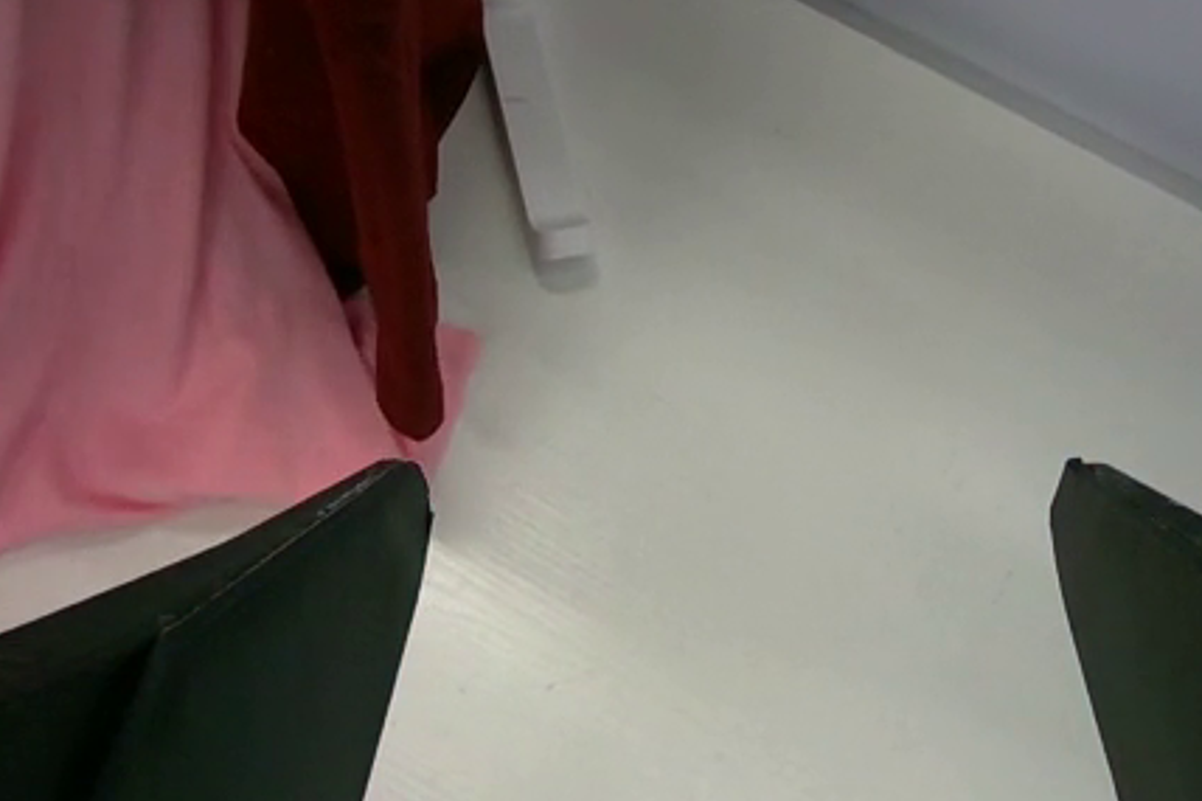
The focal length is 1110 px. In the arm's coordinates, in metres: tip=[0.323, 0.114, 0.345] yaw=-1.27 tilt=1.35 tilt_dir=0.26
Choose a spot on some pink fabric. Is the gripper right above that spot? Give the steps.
Pink fabric: at (99, 333)
Spot straight below the gripper: (602, 778)
Error right in the image: about -0.223 m
Error up in the image: about 0.165 m
Image right, in the arm's axes = (cos(yaw), sin(yaw)) = (cos(-1.27), sin(-1.27)) = (0.296, -0.955)
Image up, in the arm's axes = (-sin(yaw), cos(yaw)) = (0.955, 0.296)
Move = error right * image right + error up * image up = -0.223 * (0.296, -0.955) + 0.165 * (0.955, 0.296) = (0.092, 0.262) m
Target = tip + move = (0.323, 0.114) + (0.092, 0.262) = (0.415, 0.376) m
Distance to move = sqrt(0.092^2 + 0.262^2) = 0.278 m
Lined up (within 0.02 m)? 0.278 >= 0.02, so no
